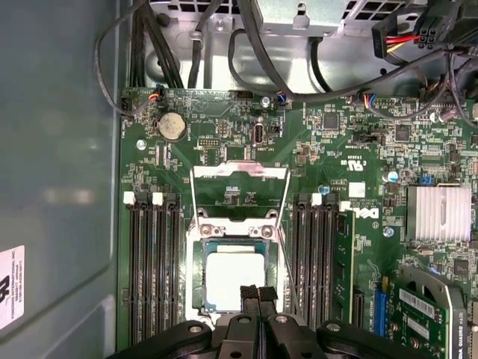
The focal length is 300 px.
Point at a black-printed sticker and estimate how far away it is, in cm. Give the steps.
Location: (11, 287)
Edge pixels: (12, 248), (12, 321)
Apparent size = 321 - 248 = 73 px
True size ≈ 3.0 cm
Depth = focal length · true size / apparent size = 300 · 3.0 / 73 = 12.3 cm
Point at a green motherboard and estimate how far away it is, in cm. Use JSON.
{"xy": [225, 149], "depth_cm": 22.9}
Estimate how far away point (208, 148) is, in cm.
22.8
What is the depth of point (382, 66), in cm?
24.6
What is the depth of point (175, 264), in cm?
22.6
